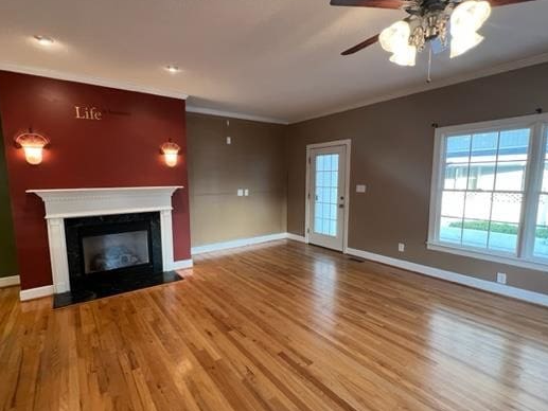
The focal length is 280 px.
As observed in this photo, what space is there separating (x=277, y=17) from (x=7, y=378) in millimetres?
3315

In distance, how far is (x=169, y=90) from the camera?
3813 mm

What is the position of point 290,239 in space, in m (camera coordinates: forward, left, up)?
(6.25, -0.35, -0.78)

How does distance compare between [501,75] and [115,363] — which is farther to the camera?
[501,75]

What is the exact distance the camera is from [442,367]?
6.92ft

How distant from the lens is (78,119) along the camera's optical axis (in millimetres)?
3251

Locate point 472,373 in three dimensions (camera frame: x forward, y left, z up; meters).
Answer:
(2.05, -1.41, -1.21)

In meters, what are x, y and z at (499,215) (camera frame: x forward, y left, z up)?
(3.48, -2.66, -0.13)

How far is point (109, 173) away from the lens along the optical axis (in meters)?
3.49

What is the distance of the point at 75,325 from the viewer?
8.19 feet

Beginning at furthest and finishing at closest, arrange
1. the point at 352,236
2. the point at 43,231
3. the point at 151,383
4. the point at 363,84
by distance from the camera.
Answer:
the point at 352,236
the point at 363,84
the point at 43,231
the point at 151,383

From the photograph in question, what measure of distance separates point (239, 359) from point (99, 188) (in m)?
2.76

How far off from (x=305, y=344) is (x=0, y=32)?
367 centimetres

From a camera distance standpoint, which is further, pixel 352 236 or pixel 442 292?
pixel 352 236

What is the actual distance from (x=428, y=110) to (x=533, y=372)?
10.3 feet

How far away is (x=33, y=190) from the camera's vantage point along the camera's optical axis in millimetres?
2959

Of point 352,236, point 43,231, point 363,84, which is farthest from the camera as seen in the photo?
point 352,236

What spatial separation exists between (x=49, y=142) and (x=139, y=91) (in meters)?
1.28

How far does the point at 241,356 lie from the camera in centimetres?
214

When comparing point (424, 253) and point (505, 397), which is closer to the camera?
point (505, 397)

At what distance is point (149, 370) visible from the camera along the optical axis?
76.4 inches

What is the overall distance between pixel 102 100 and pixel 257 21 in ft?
7.78

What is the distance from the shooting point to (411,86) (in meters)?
4.03
